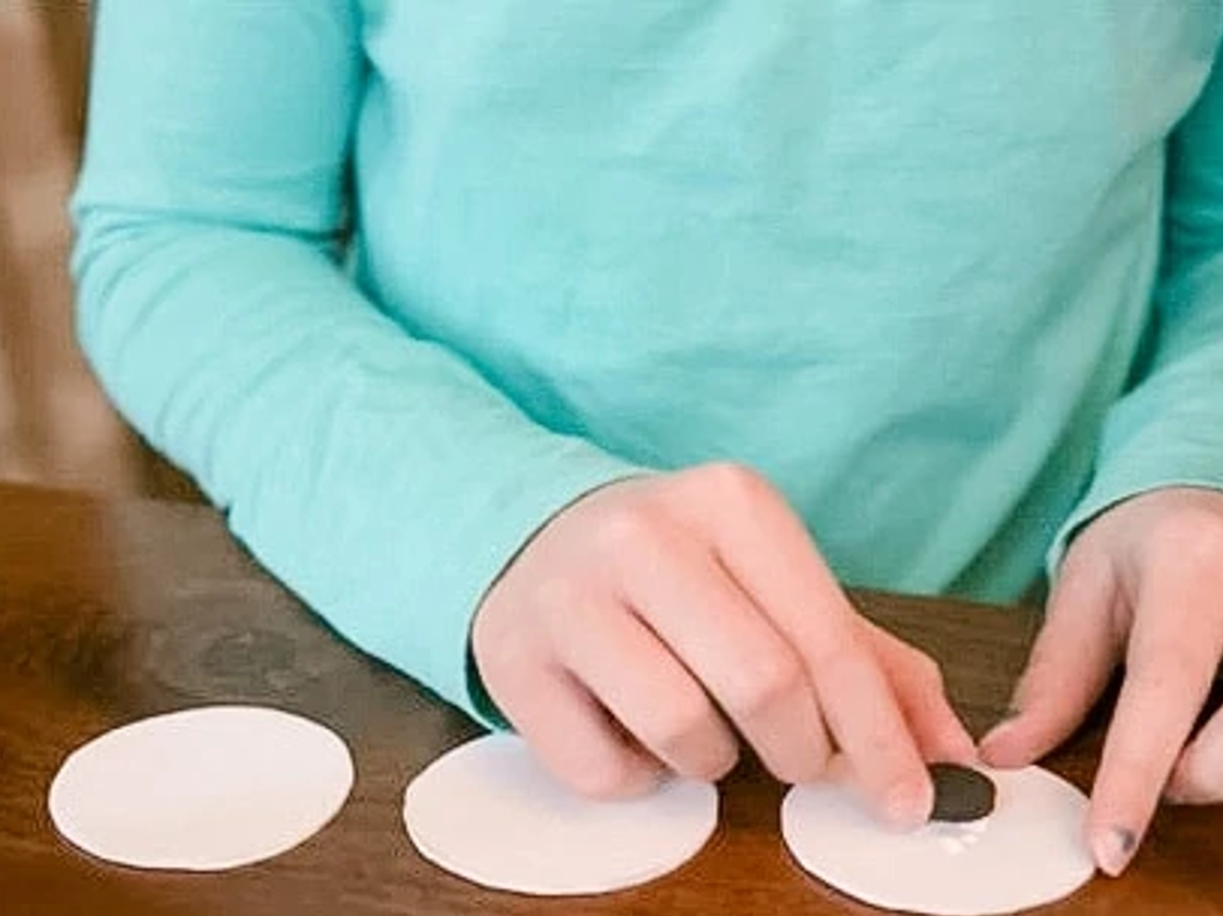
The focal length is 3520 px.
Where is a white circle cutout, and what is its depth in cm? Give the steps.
Position in the image: (947, 851)
Edges: (787, 848), (1088, 851)
Apparent span = sqrt((1088 - 787)^2 + (851 - 848)^2) = 301 px
Real span: about 5.7 cm
Distance = focal length * real span / apparent span = 3520 * 5.7 / 301 = 66.7 cm
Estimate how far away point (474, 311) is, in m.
0.839
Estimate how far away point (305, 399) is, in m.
0.763
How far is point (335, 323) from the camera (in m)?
0.784
